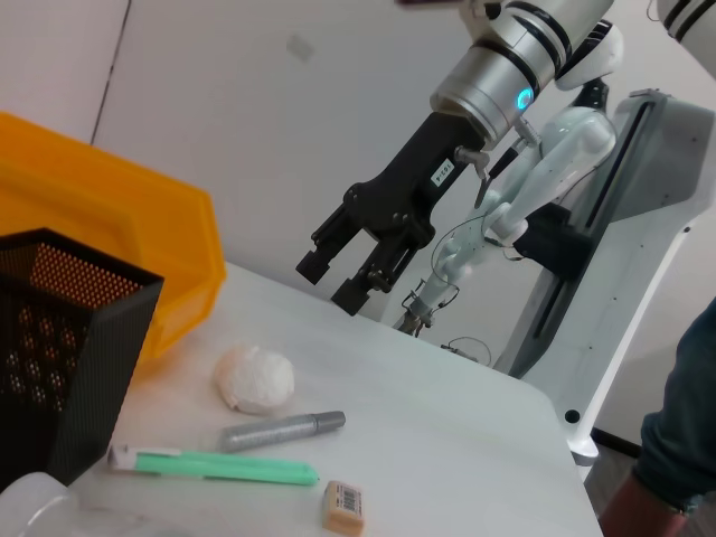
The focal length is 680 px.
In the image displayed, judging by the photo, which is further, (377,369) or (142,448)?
(377,369)

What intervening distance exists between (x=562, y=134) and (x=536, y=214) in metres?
0.229

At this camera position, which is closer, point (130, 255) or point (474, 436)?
point (130, 255)

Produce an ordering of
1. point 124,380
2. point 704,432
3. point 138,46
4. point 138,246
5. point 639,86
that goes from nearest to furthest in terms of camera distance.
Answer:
point 124,380 < point 138,246 < point 138,46 < point 704,432 < point 639,86

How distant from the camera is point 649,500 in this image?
1326 mm

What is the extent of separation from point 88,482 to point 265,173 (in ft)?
1.648

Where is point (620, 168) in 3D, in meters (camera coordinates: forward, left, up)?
(1.895, -0.743, 0.285)

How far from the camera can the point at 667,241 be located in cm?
184.0

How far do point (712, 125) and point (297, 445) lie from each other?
1704 millimetres

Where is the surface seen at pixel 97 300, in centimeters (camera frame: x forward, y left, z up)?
(36.5, 13.5, -1.5)

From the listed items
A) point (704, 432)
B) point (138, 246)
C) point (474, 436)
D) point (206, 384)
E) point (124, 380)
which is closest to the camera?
point (124, 380)

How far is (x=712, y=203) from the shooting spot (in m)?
1.798

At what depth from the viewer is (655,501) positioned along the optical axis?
1.319m

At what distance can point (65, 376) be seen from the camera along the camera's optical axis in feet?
0.987

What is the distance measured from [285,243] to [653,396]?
2.521 metres

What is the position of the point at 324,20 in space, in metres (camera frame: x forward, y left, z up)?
(0.761, 0.029, 0.278)

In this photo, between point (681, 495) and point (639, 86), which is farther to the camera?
point (639, 86)

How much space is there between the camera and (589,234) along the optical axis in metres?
1.936

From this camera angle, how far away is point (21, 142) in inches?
21.04

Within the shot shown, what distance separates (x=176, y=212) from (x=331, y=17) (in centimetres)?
34.3

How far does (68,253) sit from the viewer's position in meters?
0.364

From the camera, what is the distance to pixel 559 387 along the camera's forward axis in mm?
1991

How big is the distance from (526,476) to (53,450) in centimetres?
37.6
